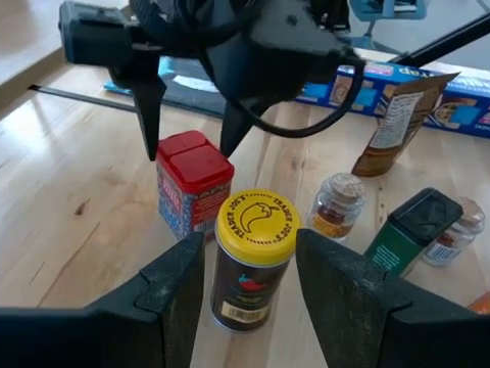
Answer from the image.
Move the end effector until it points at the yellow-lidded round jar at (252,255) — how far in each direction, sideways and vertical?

Right 0.9 cm, down 3.9 cm

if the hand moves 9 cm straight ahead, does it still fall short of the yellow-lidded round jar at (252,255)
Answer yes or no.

No

